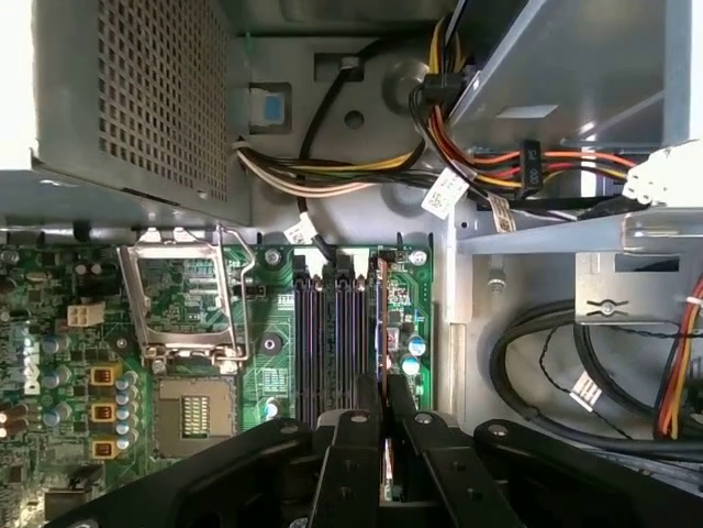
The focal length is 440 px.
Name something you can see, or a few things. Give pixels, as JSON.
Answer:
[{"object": "ram", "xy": [382, 319]}]

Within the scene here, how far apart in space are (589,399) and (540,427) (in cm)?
3.0

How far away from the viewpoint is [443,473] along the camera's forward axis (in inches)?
3.45

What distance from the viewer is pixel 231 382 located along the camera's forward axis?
8.55 inches

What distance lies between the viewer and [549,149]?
201mm

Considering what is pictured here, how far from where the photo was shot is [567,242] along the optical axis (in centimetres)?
10.2

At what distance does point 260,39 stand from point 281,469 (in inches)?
8.18

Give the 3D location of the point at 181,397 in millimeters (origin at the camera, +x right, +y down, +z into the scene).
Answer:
(-86, 64, 217)

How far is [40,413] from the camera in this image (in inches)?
8.63

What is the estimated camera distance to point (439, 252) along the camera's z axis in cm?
22.5

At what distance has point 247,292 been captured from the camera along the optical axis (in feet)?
0.702

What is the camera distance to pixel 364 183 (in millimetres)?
218

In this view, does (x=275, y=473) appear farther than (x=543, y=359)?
No

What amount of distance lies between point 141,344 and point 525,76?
0.198m

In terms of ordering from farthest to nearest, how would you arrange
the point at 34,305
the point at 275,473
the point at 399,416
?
the point at 34,305, the point at 399,416, the point at 275,473

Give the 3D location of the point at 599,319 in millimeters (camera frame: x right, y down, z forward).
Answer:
(99, 20, 173)

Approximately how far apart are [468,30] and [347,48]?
8.7 cm

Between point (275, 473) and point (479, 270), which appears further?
point (479, 270)
